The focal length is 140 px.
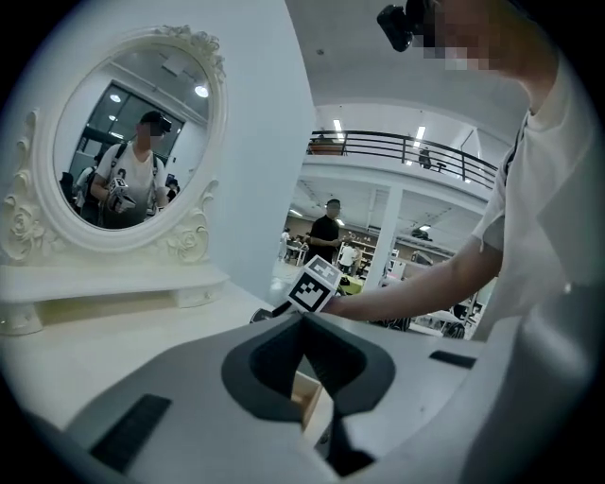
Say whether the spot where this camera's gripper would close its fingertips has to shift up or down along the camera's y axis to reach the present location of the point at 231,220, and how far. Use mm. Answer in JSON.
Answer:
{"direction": "up", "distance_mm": 146}

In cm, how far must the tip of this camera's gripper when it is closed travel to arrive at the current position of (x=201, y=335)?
35.6

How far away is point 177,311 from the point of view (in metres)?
0.313

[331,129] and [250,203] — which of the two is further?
[331,129]

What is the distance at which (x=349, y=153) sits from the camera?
8.587ft

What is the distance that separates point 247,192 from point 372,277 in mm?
2337

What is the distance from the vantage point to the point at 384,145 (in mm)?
2348

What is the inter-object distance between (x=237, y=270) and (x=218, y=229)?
9.86 inches

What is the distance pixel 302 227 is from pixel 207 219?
4.514 m

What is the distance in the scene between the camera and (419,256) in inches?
82.99

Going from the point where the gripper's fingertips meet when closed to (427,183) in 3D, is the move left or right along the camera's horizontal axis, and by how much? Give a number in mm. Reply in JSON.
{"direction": "right", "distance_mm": 2100}

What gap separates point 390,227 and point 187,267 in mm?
2576

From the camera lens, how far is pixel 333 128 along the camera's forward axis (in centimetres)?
343.7

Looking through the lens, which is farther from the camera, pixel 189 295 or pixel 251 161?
pixel 251 161

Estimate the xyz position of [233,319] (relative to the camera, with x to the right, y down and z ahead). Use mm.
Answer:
(-208, 237, 389)

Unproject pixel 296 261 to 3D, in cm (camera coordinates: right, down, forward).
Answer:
(-16.6, 63.3, 479.3)

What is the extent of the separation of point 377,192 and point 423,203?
941 millimetres

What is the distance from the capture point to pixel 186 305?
0.343 m

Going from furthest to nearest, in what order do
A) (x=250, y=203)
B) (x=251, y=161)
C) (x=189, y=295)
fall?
(x=250, y=203) → (x=251, y=161) → (x=189, y=295)

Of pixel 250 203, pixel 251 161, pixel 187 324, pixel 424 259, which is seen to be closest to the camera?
pixel 187 324

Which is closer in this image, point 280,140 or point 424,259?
point 280,140

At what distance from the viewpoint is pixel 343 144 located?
2581 mm

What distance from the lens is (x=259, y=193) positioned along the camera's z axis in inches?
26.53

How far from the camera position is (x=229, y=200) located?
527mm

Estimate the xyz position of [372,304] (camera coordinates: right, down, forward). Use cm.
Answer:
(12.8, 11.1, 22.8)

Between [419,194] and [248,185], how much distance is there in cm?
269.9

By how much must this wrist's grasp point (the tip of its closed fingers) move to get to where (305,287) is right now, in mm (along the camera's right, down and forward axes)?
(-1, 18, 111)
